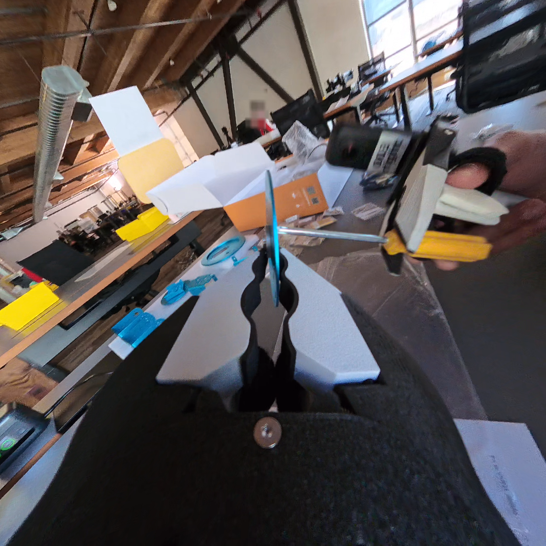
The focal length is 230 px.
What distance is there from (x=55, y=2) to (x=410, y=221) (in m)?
5.330

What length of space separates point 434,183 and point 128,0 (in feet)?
19.564

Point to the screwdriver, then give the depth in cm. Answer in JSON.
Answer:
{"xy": [437, 245], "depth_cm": 14.2}

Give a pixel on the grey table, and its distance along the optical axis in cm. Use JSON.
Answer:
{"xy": [489, 330], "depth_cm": 18.8}

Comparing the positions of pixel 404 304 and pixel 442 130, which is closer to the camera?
pixel 442 130

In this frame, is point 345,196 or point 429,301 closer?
point 429,301

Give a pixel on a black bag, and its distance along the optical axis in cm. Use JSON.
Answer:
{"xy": [502, 59], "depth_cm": 149.1}

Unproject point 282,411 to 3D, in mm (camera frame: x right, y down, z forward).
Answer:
(9, 131, 216)

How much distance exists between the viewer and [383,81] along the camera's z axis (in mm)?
3292

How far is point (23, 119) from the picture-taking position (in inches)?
191.59

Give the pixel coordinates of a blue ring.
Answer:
[223,251]

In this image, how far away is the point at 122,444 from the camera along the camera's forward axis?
0.167ft

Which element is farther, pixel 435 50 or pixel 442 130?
pixel 435 50

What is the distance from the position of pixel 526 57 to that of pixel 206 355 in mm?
2503

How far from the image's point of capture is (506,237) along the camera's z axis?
0.176 metres

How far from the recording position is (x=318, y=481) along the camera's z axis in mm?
43

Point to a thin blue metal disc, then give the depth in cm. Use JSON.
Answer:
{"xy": [272, 236], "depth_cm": 11.7}

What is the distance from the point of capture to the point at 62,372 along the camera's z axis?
116.8 cm

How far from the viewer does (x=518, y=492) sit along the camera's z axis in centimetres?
12.3

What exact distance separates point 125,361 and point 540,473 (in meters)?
0.214

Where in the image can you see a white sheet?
(174, 307)

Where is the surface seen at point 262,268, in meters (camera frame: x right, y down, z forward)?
(-0.006, -0.002, 0.119)

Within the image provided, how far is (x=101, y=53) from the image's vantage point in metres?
4.504
